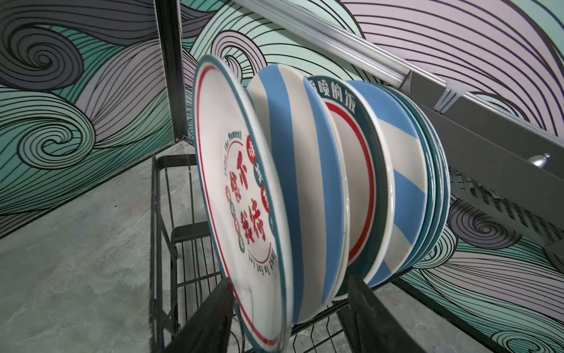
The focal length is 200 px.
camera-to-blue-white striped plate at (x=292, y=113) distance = 5.1 in
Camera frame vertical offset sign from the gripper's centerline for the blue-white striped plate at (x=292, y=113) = Up
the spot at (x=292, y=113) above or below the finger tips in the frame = Above
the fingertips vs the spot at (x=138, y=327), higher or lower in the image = Higher
